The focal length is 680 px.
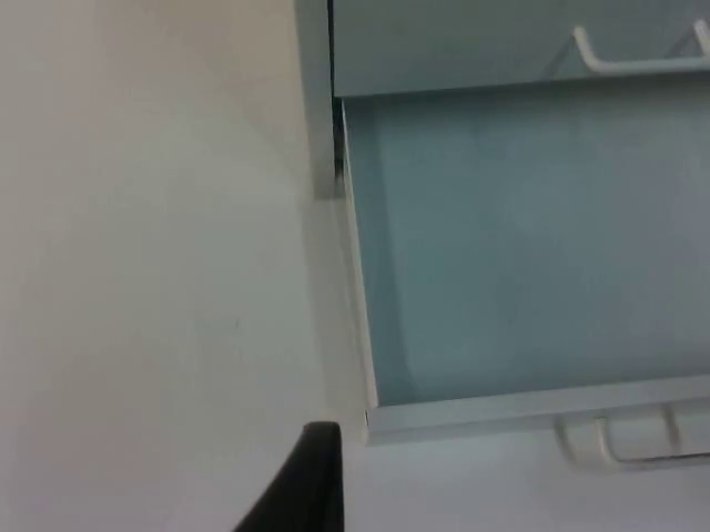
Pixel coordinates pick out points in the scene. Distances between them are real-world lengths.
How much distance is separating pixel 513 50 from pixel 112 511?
1.064 ft

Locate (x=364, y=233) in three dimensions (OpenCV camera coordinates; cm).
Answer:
(0.3, -2.9, 44.2)

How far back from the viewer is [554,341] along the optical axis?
41.4cm

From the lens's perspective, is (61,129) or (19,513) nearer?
(19,513)

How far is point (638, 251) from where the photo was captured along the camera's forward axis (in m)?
0.44

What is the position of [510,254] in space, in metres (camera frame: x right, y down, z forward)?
(0.098, -0.016, 0.441)

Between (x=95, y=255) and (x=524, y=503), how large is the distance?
0.993 ft

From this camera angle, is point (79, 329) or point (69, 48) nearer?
point (79, 329)

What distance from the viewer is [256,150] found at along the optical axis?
1.583 ft

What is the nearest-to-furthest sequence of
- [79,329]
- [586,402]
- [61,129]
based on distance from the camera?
[586,402] < [79,329] < [61,129]

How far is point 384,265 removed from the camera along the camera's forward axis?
43.3cm

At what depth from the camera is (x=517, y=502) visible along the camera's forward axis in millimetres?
374

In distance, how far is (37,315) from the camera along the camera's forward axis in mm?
425

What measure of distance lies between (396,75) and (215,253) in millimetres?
168

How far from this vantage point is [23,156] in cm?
47.9

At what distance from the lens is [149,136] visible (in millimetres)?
487

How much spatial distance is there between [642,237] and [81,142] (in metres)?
0.39

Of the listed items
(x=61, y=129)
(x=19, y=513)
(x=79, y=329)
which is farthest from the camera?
(x=61, y=129)

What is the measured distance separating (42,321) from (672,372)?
381 mm

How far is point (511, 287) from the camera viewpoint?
1.413ft

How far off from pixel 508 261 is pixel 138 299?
0.24 metres

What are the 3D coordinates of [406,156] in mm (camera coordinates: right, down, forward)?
(32, -82, 456)

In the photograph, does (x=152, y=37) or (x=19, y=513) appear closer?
(x=19, y=513)
